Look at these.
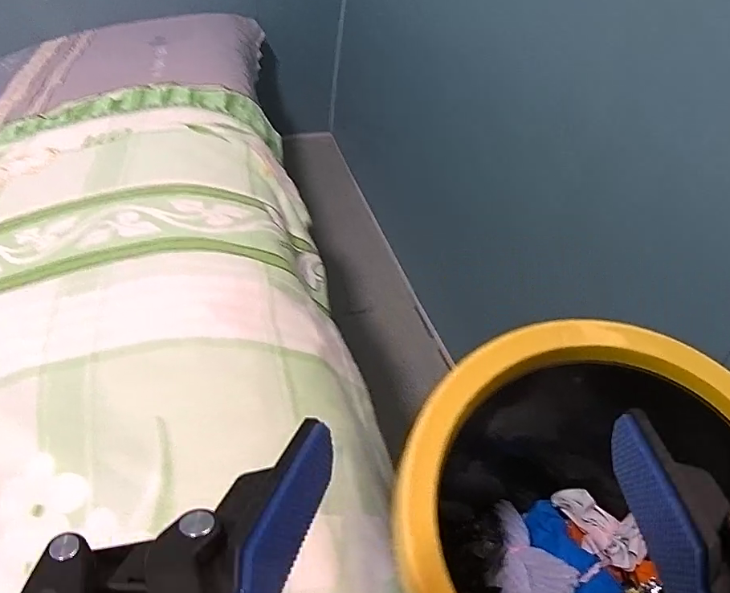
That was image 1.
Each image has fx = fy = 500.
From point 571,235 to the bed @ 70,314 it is 528 mm.
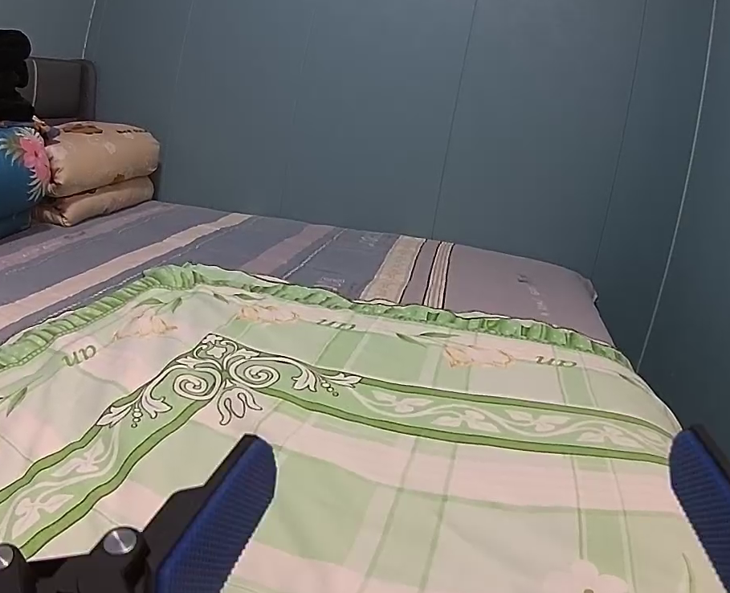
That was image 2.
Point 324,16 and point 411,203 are 792 mm apart.
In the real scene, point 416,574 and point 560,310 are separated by 891 mm, point to point.
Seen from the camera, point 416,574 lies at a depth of 345 mm.
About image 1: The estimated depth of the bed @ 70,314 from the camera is 316 mm.
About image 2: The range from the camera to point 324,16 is 1628 mm.
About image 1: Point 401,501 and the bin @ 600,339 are 176 mm apart.
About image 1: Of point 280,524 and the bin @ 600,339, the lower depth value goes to point 280,524.
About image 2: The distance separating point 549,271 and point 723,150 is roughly 695 mm.
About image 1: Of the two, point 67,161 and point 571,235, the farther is point 571,235.
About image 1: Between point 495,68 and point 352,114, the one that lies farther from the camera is point 352,114.
